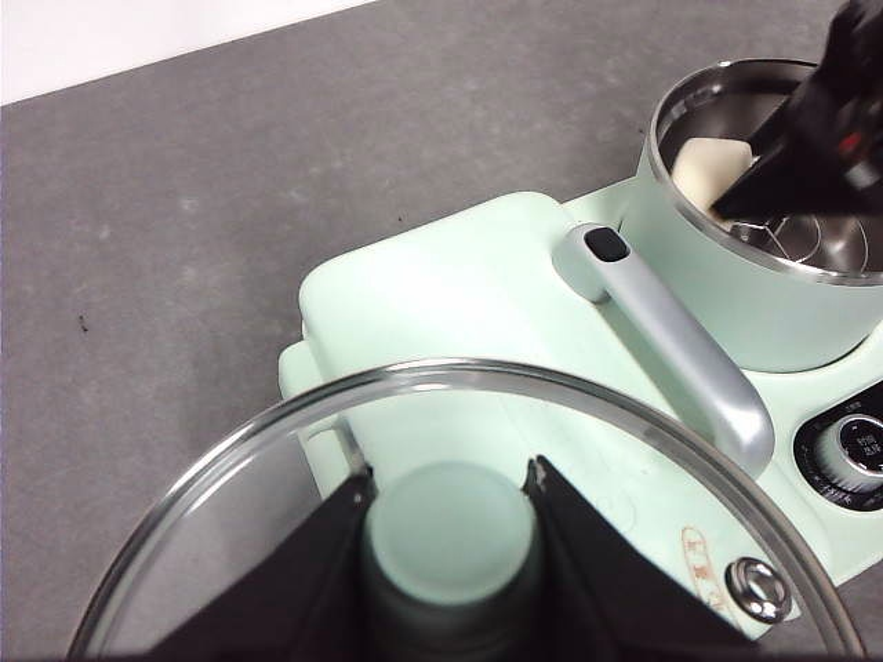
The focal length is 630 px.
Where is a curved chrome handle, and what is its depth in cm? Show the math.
Pixel: (596, 262)
Endpoints: (569, 232), (772, 453)
Span in the image = sqrt((772 - 569)^2 + (453 - 232)^2) = 300 px
Real span: about 13.6 cm
Depth = focal length * real span / span in the image = 630 * 13.6 / 300 = 28.6 cm
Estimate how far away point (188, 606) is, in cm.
13.9
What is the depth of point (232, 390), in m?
0.402
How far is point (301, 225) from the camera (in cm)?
47.9
